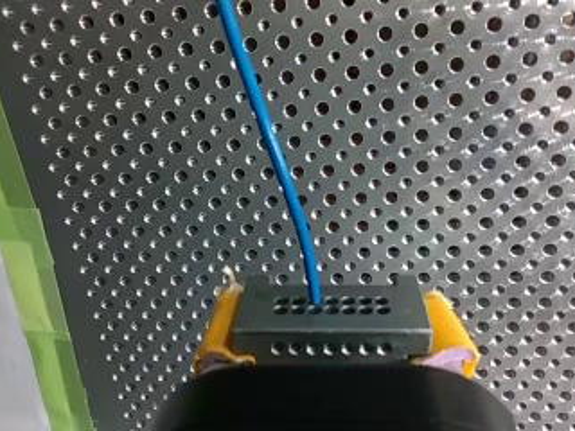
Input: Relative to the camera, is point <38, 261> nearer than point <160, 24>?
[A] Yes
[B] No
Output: [B] No
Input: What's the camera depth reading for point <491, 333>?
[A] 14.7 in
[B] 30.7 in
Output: [A] 14.7 in
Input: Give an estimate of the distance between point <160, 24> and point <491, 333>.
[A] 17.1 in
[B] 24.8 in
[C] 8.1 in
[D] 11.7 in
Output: [D] 11.7 in
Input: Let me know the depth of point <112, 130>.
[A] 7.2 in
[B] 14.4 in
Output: [B] 14.4 in
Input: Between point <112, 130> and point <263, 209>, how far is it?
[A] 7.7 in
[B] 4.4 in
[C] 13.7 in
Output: [B] 4.4 in
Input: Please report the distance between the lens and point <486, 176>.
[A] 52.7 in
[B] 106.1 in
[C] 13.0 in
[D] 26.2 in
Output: [C] 13.0 in
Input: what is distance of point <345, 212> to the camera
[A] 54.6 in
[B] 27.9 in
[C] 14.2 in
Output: [C] 14.2 in
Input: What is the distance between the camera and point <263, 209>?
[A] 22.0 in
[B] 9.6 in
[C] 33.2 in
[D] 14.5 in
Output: [D] 14.5 in
